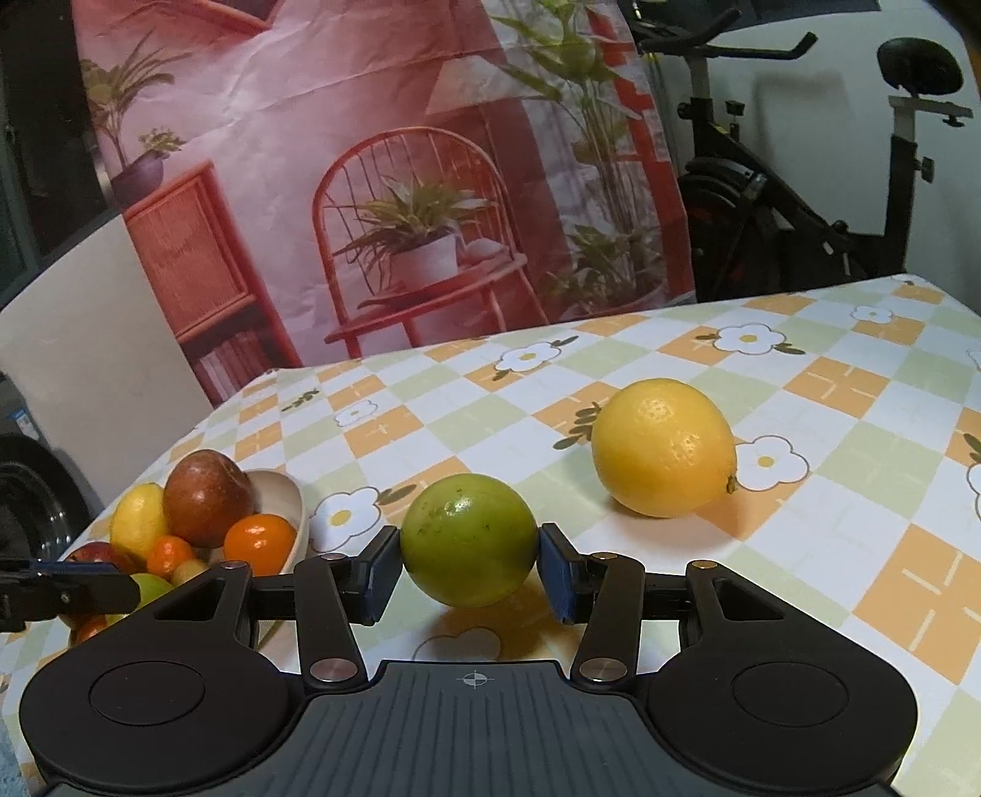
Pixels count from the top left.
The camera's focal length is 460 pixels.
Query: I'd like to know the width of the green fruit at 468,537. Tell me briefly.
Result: Something like 4.2cm.
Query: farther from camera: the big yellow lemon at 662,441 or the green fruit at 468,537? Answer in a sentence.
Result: It would be the big yellow lemon.
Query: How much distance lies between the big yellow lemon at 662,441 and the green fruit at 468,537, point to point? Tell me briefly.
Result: Around 8.1cm, point to point.
